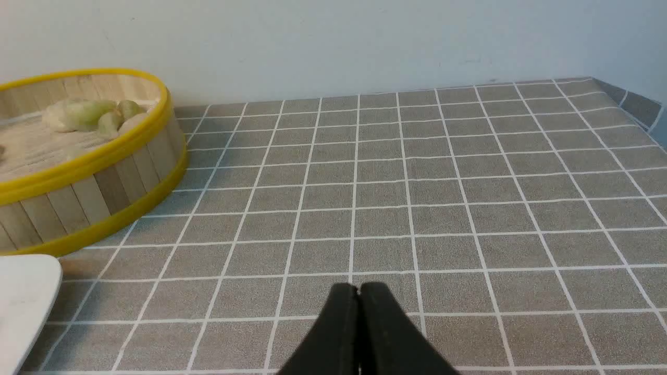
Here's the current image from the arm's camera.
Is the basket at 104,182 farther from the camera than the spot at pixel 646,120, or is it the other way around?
The spot at pixel 646,120 is farther.
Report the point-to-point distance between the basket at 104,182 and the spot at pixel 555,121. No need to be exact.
~45 cm
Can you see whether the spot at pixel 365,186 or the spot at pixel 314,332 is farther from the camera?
The spot at pixel 365,186 sits farther back.
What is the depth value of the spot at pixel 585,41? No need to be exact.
58 cm.
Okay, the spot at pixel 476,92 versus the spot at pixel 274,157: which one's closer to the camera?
The spot at pixel 274,157 sits closer.
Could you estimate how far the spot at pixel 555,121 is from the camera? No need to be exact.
It's roughly 51 cm from the lens.
